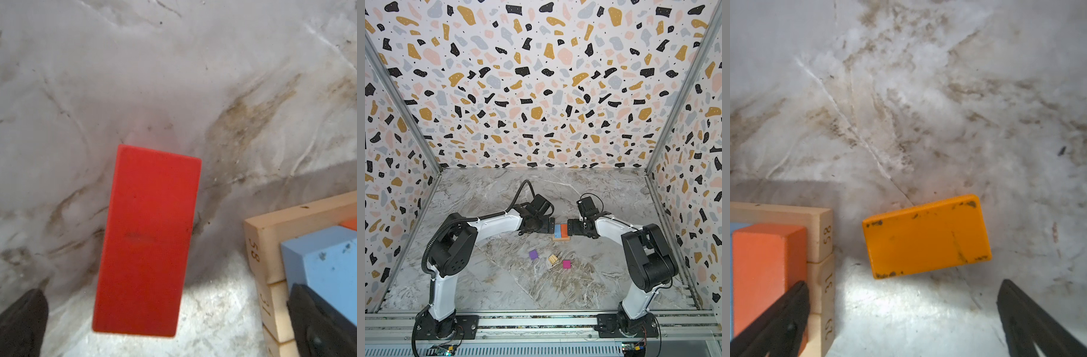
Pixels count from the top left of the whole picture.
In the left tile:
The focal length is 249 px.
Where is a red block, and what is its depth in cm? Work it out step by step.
Position in the image: (145, 236)
Edges: (104, 237), (188, 250)
Apparent size = sqrt((188 - 104)**2 + (250 - 237)**2) = 85 px
True size ~ 3.1 cm
Distance from the camera = focal length * true size / apparent size = 249 * 3.1 / 85 = 9.1 cm
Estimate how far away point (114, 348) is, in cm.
11.5
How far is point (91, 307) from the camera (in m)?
0.113
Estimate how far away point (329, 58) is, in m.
0.126
